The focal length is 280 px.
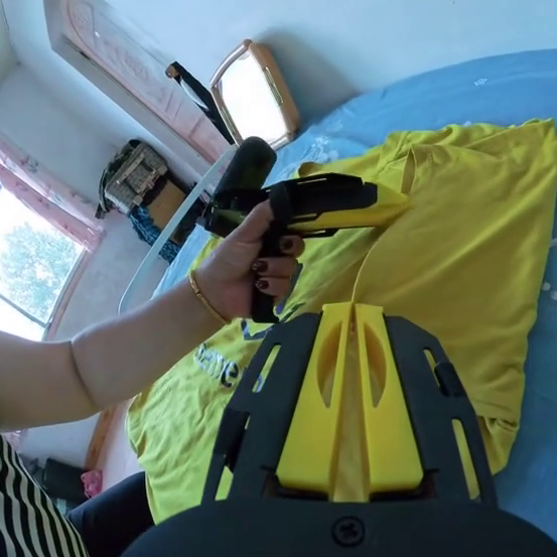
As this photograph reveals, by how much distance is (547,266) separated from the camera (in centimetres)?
16.2

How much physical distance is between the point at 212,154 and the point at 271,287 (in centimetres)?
225.3

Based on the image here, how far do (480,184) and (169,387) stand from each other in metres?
0.645

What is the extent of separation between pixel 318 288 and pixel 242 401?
0.964 ft

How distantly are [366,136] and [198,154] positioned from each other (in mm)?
2139

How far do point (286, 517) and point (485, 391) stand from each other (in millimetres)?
175

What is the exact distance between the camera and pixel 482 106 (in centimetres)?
32.9

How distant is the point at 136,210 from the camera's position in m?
2.596

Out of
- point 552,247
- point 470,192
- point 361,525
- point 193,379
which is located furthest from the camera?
point 193,379

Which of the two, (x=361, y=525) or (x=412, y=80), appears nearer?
(x=361, y=525)

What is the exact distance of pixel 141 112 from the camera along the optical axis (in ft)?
6.654

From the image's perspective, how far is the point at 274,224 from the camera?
0.247 metres

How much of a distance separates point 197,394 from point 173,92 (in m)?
1.887

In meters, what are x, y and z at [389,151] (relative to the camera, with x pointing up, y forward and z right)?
(0.212, 0.411, 0.169)

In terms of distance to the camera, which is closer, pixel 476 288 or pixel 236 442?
pixel 236 442

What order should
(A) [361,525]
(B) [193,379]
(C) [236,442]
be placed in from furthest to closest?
(B) [193,379] → (C) [236,442] → (A) [361,525]

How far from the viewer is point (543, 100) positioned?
0.242m

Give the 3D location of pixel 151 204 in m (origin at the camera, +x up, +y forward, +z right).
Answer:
(0.711, 2.623, -1.243)

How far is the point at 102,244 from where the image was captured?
3137 mm

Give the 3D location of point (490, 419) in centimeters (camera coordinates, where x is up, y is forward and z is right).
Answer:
(-9.2, 13.2, 13.6)

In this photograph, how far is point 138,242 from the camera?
3337mm

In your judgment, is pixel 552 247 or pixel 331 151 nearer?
pixel 552 247

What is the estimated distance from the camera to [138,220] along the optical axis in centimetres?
270.1
